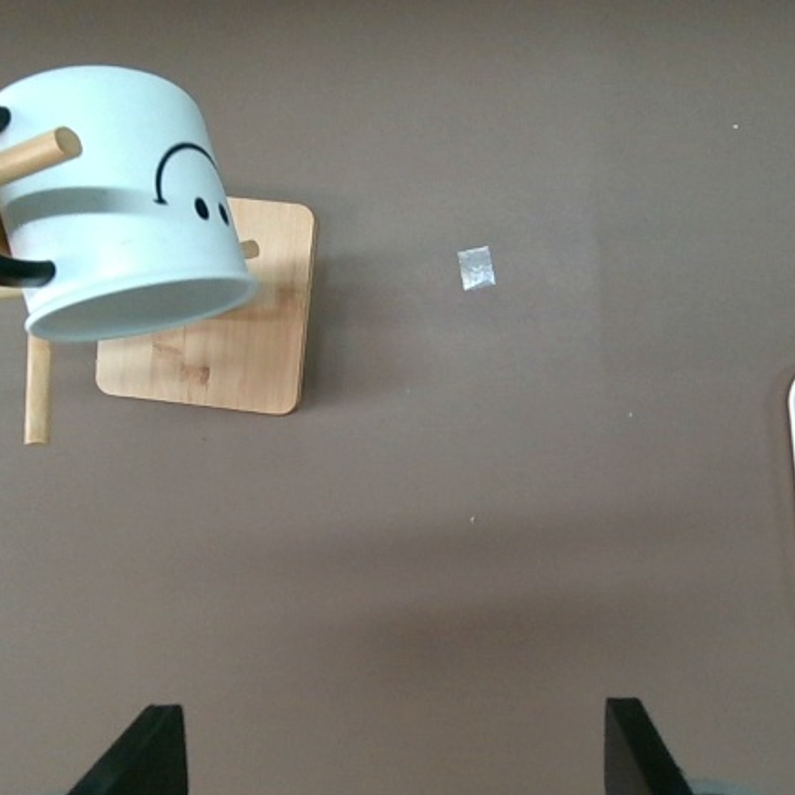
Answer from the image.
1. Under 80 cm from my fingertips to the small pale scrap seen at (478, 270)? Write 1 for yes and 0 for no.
1
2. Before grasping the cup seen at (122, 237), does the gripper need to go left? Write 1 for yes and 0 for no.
1
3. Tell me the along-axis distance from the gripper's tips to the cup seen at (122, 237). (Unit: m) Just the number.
0.100
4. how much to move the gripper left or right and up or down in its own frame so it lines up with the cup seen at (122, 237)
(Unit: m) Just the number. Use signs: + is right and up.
-0.105, 0.129
